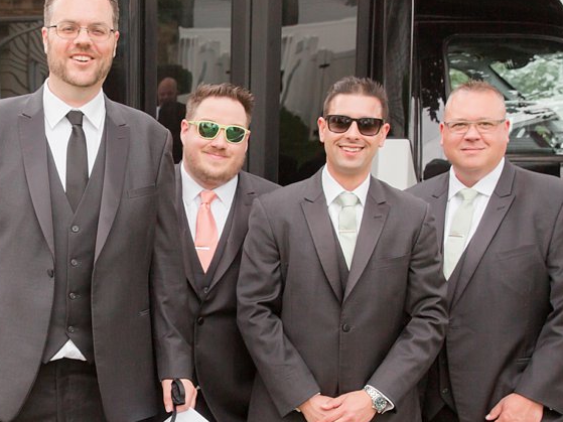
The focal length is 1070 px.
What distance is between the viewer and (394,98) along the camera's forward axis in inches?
181

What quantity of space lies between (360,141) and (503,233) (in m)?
0.54

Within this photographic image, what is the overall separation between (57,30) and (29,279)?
0.72m

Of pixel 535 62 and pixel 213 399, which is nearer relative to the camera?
pixel 213 399

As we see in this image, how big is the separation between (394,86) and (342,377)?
1.61 metres

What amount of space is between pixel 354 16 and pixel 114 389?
213cm

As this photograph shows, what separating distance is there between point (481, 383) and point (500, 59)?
1.88 meters

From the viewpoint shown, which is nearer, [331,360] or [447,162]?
[331,360]

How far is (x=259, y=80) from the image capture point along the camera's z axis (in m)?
4.54

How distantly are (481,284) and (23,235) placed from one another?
145 centimetres

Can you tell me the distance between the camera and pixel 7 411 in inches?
119

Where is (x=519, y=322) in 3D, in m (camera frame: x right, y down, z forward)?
(0.73, 0.35, 3.53)

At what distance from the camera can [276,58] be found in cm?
454

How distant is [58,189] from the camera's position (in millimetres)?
3126

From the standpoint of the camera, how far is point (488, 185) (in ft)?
12.0

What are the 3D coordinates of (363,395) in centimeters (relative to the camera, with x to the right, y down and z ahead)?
(24, 56, 333)

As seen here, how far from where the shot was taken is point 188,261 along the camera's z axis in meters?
3.53

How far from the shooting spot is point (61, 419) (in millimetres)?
3124

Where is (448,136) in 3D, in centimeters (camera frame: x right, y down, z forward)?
(52, -24, 362)

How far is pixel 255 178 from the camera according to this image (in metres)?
3.80
